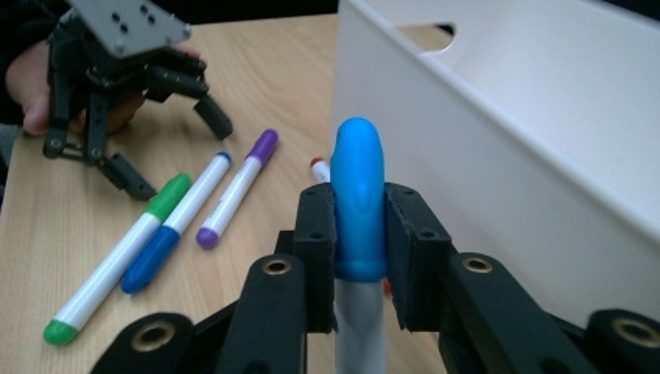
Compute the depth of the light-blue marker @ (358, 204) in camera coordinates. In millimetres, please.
The camera is 101 mm from the light-blue marker @ (358, 204).
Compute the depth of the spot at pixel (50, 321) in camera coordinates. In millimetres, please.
The camera is 194 mm from the spot at pixel (50, 321).
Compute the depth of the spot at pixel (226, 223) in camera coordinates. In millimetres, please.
The camera is 247 mm from the spot at pixel (226, 223).
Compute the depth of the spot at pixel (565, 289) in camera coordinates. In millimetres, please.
The camera is 118 mm from the spot at pixel (565, 289).
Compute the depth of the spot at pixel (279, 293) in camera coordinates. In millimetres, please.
The camera is 62 mm from the spot at pixel (279, 293).
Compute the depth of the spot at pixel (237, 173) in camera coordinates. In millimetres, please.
The camera is 277 mm from the spot at pixel (237, 173).
